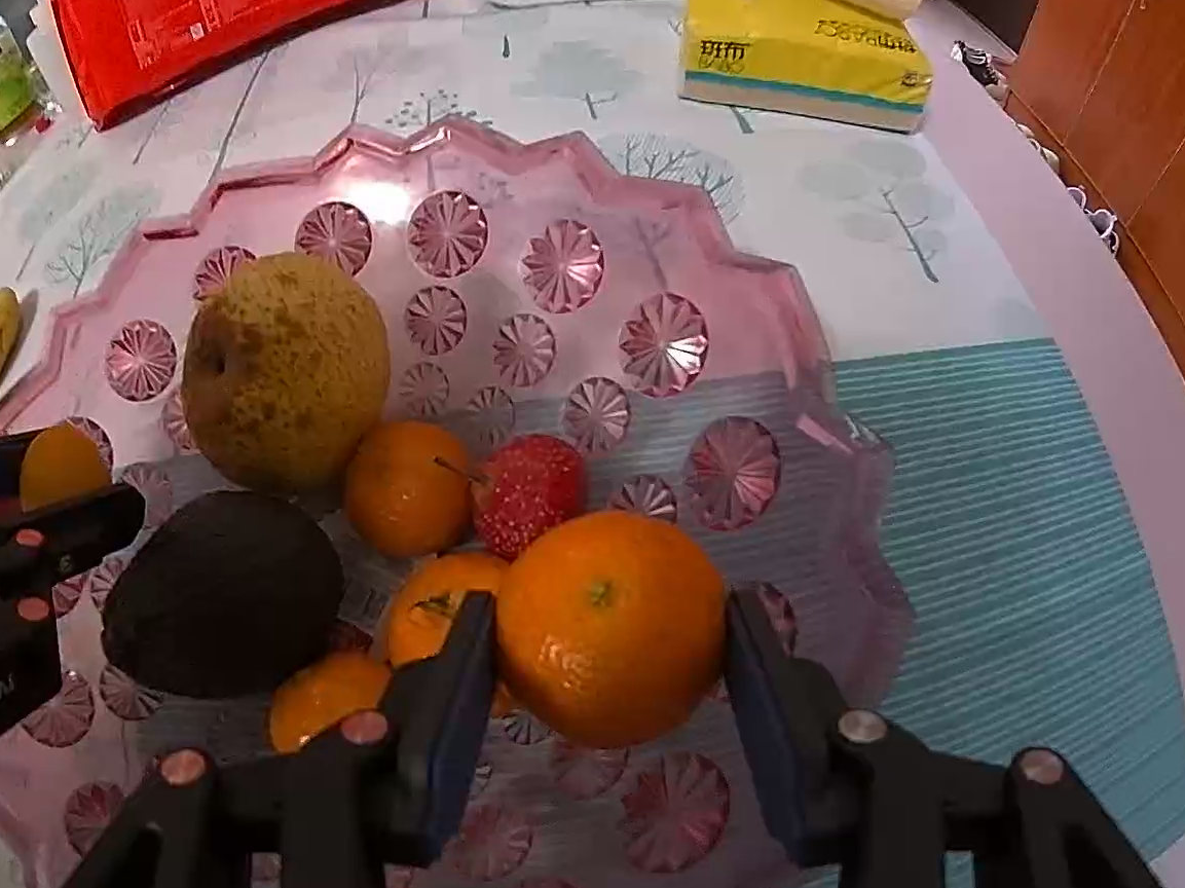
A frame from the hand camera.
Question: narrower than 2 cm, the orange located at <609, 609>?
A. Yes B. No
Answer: B

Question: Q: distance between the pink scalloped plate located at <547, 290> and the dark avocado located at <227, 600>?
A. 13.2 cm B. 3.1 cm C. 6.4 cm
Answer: A

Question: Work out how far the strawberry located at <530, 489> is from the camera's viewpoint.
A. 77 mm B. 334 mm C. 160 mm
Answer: C

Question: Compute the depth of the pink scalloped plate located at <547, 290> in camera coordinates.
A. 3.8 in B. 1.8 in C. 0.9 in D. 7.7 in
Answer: D

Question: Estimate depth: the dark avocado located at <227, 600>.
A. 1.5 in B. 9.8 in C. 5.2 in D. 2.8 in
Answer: C

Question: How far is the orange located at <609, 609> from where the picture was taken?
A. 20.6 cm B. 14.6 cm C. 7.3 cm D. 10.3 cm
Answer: D

